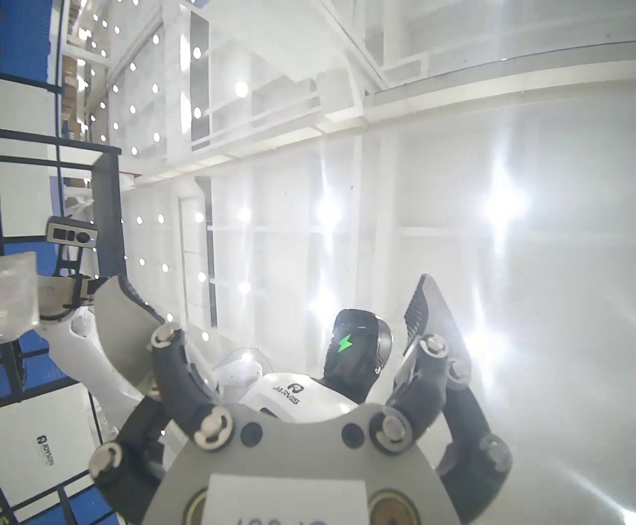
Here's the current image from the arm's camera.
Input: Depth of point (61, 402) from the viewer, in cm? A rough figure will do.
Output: Estimated at 240cm.
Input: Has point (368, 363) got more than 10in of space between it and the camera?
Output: yes
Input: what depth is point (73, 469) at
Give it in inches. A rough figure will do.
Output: About 95in from the camera.
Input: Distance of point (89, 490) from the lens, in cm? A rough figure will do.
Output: Close to 243cm.
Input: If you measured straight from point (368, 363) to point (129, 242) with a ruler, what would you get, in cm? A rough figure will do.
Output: That's roughly 675cm.
